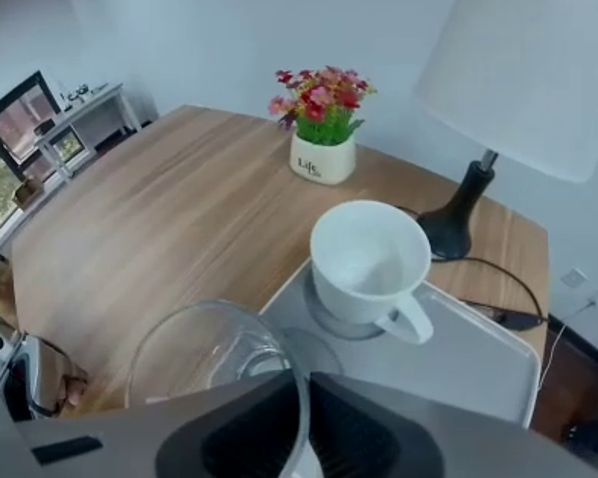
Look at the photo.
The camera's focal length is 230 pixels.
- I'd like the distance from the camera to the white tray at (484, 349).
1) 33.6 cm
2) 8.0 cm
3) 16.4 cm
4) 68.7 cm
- 3
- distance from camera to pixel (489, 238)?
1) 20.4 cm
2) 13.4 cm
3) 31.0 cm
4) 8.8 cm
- 3
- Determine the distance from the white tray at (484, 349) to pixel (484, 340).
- 0.9 cm.
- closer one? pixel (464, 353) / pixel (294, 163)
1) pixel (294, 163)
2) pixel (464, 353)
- 2
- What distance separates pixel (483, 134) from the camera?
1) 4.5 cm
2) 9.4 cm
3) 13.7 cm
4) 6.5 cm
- 3
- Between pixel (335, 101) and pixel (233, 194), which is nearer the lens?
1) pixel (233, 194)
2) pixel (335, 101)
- 2
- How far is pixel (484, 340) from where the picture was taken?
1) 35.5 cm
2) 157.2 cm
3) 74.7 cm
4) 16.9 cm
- 4
